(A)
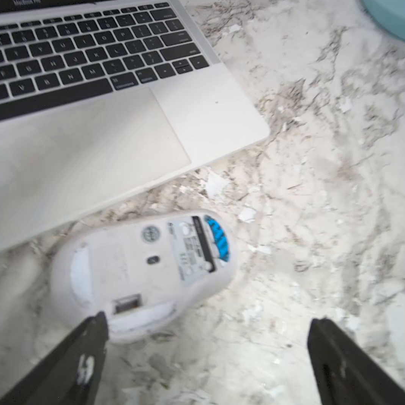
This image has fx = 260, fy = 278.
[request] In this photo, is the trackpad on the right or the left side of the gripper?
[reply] Left.
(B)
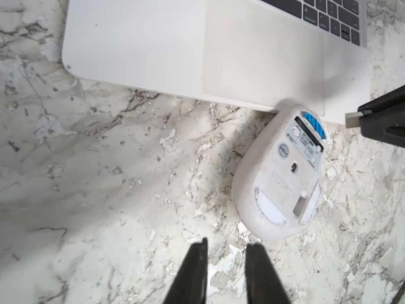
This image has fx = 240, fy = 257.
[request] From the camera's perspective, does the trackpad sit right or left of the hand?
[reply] Right.
